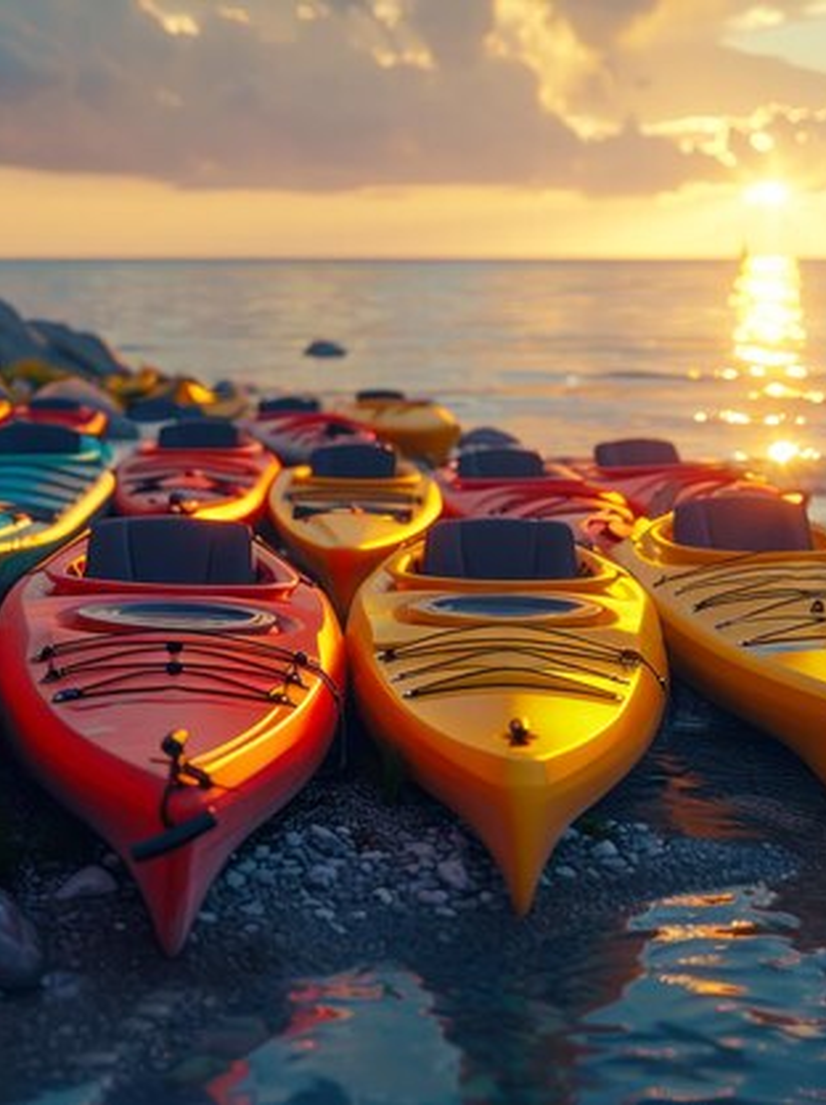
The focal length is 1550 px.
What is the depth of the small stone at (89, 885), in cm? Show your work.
Endpoints: (54, 895), (117, 886)
True span ≈ 26.4 cm
Span in pixels = √((117 − 54)² + (895 − 886)²) = 64 px
Depth = focal length × true span / span in pixels = 1550 × 26.4 / 64 = 639.4 cm
